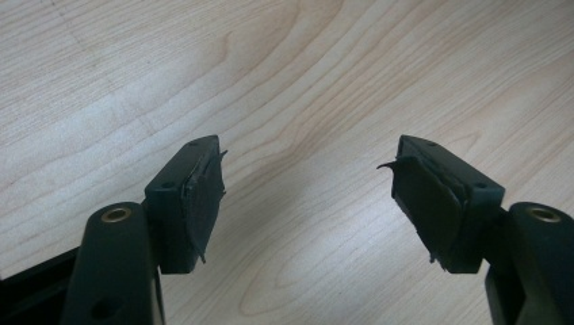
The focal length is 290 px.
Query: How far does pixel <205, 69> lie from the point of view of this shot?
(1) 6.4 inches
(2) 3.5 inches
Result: (1)
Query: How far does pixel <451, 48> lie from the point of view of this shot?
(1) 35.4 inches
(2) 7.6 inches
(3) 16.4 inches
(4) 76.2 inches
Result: (2)
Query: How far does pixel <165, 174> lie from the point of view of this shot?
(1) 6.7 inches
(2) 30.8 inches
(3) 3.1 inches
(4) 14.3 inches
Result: (3)
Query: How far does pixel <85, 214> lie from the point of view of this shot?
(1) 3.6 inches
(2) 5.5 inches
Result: (2)
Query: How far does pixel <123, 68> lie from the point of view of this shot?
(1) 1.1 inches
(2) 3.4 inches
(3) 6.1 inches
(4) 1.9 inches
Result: (3)
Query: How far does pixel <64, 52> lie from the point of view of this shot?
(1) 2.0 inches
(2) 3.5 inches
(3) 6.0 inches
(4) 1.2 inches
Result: (3)
